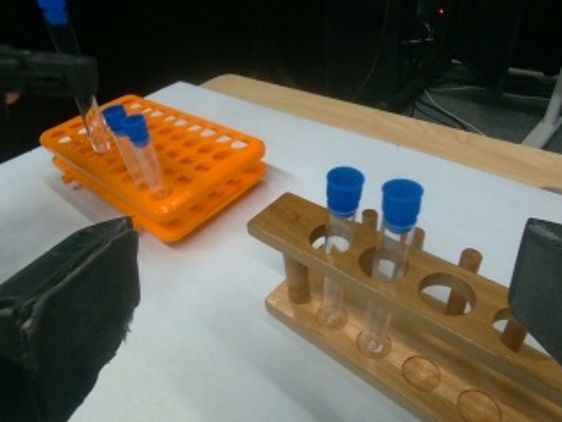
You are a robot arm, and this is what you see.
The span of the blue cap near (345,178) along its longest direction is 2.2 cm.
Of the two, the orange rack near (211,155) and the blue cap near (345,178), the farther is the orange rack.
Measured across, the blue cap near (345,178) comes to 1.4 cm.
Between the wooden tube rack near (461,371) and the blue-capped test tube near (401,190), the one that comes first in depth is the blue-capped test tube.
